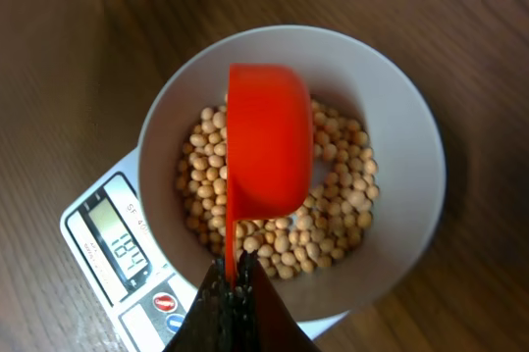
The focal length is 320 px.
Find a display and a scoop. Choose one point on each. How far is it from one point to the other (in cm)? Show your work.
Display: at (126, 251), depth ≈ 20.0 cm
Scoop: at (270, 113), depth ≈ 10.5 cm
Gap across the image ≈ 10.4 cm
Depth gap = 20.0 - 10.5 = 9.5 cm
Total distance = √(gap across the image² + depth gap²) = √(10.4² + 9.5²) = 14.1 cm
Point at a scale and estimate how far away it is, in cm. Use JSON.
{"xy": [145, 294], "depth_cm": 19.4}
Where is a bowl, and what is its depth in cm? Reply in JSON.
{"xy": [352, 77], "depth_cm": 14.4}
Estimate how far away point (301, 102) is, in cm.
11.0
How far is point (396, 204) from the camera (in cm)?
13.8
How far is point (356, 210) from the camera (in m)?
0.155
